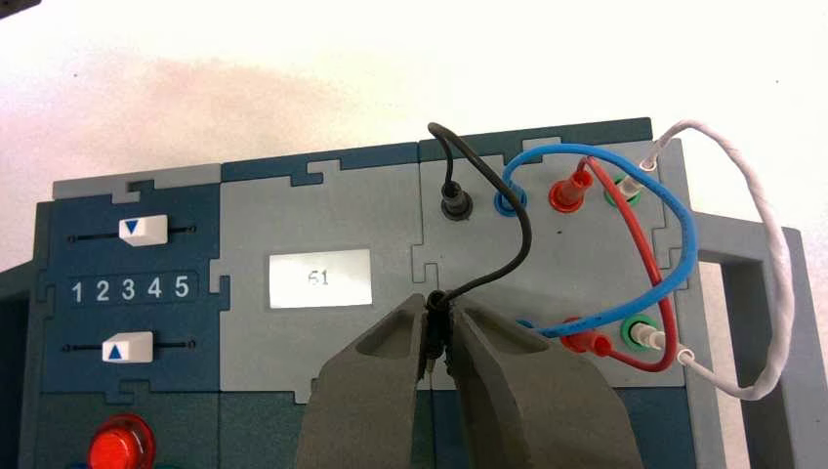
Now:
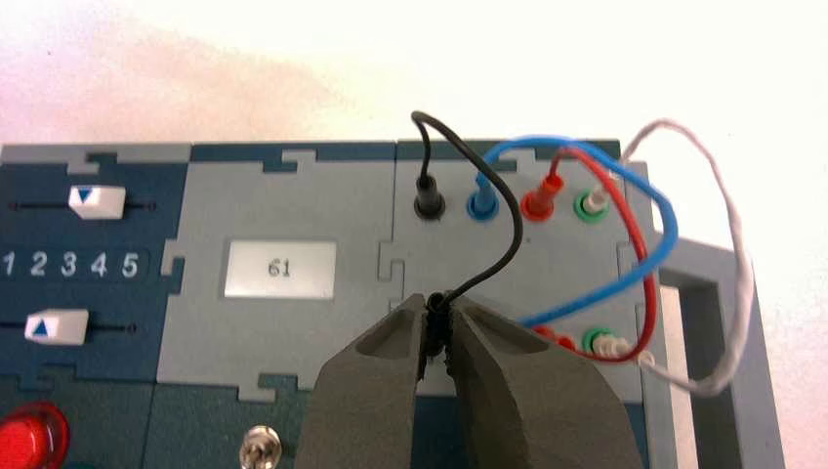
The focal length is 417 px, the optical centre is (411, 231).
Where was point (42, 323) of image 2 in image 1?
[115, 348]
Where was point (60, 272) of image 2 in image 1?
[121, 297]
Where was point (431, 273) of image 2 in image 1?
[464, 271]
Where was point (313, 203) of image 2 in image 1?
[343, 212]
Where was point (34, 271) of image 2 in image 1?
[100, 297]
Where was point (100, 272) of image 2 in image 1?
[156, 294]
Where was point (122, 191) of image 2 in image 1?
[164, 218]
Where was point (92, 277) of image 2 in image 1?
[150, 299]
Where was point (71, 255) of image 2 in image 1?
[129, 281]
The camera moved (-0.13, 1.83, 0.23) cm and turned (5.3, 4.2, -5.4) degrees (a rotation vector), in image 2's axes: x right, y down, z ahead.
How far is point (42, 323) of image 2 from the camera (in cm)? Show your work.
Same point in image 1: (115, 348)
Lens distortion: small
Without the rotation = (115, 348) rotated by (-5.3, -4.2, 5.4) degrees = (44, 366)
Disparity in y = 366 - 323 = 43 px
Pixels from centre = 366 - 231 = 135 px
Depth = (focal length * move down - pixels from centre * move ahead) / disparity = (417 * 1.83 - 135 * 0.23) / 43 = (763.11 - 31.05) / 43 = 732.06 / 43 = 17.0 cm
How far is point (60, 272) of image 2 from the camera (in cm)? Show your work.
Same point in image 1: (121, 297)
Lens distortion: small
Without the rotation = (121, 297) rotated by (-5.3, -4.2, 5.4) degrees = (60, 311)
Disparity in y = 311 - 272 = 39 px
Pixels from centre = 311 - 231 = 80 px
Depth = (focal length * move down - pixels from centre * move ahead) / disparity = (417 * 1.83 - 80 * 0.23) / 39 = (763.11 - 18.4) / 39 = 744.71 / 39 = 19.1 cm
